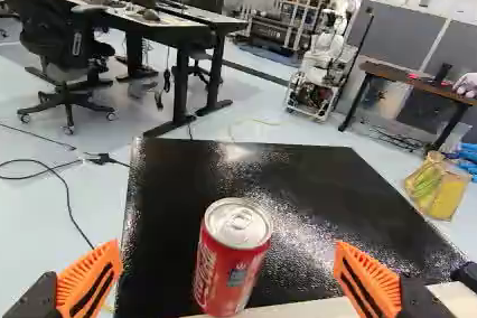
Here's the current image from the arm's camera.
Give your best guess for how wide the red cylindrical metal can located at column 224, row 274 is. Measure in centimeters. 5.3cm
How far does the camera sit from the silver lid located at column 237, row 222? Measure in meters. 0.213m
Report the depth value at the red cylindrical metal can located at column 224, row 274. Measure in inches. 8.4in
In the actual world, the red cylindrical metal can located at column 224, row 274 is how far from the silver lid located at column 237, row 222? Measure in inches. 1.7in
